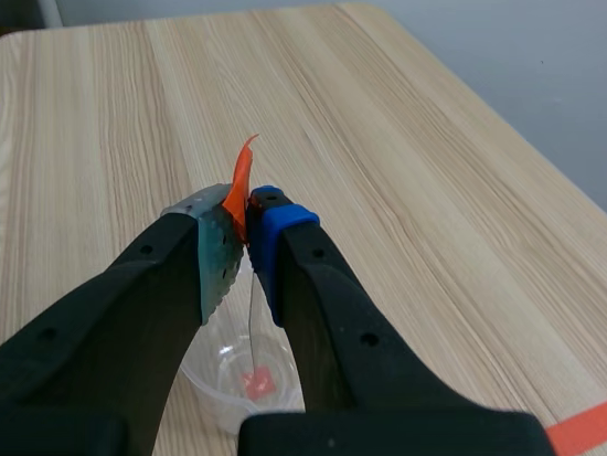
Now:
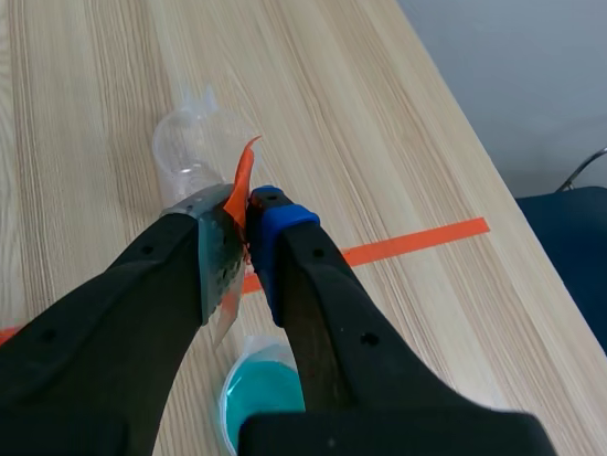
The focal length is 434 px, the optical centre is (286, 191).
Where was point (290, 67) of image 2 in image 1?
[352, 176]
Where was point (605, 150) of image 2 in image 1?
out of view
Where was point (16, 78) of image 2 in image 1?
[10, 238]
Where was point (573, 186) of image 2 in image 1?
out of view
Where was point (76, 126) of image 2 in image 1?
hidden
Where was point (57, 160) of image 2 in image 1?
hidden
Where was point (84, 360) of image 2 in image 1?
on the gripper
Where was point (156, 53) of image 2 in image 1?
[183, 183]
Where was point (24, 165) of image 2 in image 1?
hidden
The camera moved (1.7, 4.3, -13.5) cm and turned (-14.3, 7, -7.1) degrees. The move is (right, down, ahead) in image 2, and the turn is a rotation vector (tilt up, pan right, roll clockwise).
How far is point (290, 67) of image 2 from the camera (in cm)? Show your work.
In image 1: (352, 176)
Lens distortion: small
With the camera's turn undone = (352, 176) rotated by (14.3, -7, 7.1) degrees = (308, 71)
Disparity in x = 308 - 290 = 18 px
Pixels from centre = 308 - 286 = 22 px
Depth = (focal length * move right - pixels from centre * move ahead) / disparity = (434 * 1.7 - 22 * (-13.5)) / 18 = (737.8 - (-297)) / 18 = 1034.8 / 18 = 57.5 cm
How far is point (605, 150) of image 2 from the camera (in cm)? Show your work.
In image 1: out of view, so can't triangulate
Depth by eye ≈ 97.7 cm
